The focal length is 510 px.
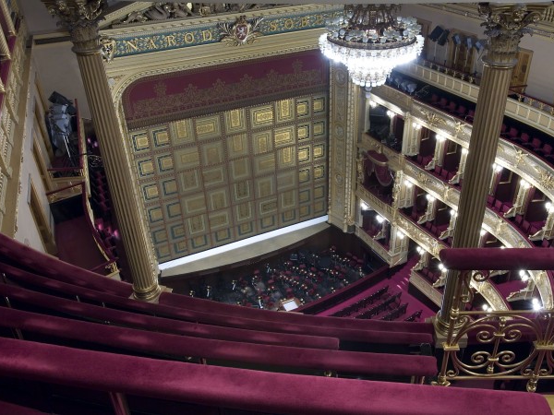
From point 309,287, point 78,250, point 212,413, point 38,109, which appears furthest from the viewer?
point 309,287

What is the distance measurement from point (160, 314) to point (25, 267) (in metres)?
1.15

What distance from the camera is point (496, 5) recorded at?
10.2ft

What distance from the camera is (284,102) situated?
14598 millimetres

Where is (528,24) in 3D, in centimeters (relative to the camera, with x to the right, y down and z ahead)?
(161, -117, 320)

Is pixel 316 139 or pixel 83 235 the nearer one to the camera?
pixel 83 235

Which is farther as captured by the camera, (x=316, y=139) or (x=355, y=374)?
(x=316, y=139)

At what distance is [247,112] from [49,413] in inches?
507

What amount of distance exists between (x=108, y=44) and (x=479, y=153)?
399 inches

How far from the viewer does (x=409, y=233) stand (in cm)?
1521

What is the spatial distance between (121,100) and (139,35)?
1.66 meters

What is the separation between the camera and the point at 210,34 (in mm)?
12583

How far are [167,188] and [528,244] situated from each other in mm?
9366

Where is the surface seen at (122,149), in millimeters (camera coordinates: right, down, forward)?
(-1359, -508, 4576)

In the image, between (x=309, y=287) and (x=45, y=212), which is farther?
(x=309, y=287)

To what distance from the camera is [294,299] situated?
15.1 metres

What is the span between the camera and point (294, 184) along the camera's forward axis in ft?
52.4

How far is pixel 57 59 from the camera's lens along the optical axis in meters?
11.7

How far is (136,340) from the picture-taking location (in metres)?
1.81

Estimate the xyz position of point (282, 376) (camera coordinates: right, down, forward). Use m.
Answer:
(0.01, 0.43, 1.31)

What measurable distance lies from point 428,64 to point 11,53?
1043 centimetres

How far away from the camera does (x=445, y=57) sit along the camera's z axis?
14151 mm

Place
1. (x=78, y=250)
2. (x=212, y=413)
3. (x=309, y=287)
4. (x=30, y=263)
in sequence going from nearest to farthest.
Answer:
(x=212, y=413) → (x=30, y=263) → (x=78, y=250) → (x=309, y=287)
